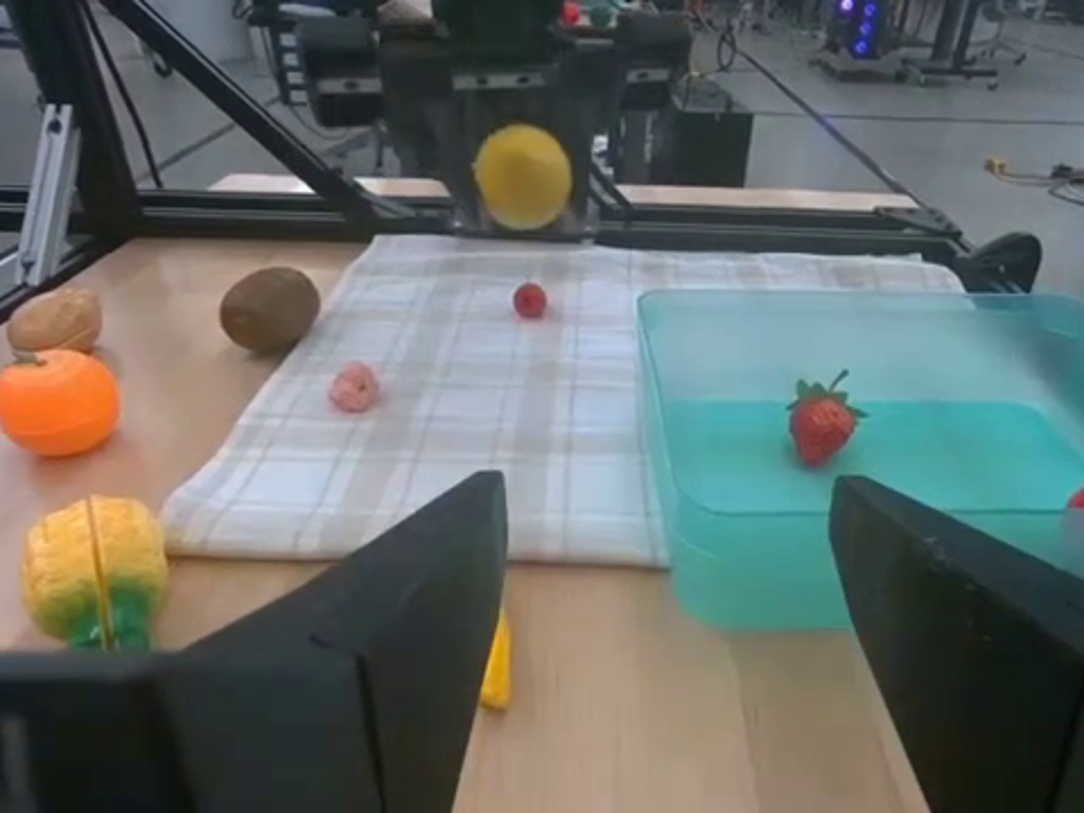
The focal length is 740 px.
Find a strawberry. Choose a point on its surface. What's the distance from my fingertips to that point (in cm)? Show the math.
Where the fingertips would meet: pixel (664, 527), depth ≈ 10.9 cm
Strawberry: pixel (825, 418), depth ≈ 37.5 cm
Ahead = object depth - fingertip depth = 37.5 - 10.9 = 26.6 cm
Right of the fingertips ≈ 10.8 cm
Down from the fingertips ≈ -1.0 cm
Total distance = sqrt(ahead^2 + right^2 + down^2) = sqrt(26.6^2 + 10.8^2 + (-1.0)^2) = 28.7 cm
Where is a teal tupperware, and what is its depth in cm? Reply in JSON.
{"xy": [1019, 398], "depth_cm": 44.2}
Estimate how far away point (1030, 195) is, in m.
3.581
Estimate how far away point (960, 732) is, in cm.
7.5
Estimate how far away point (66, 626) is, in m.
0.264
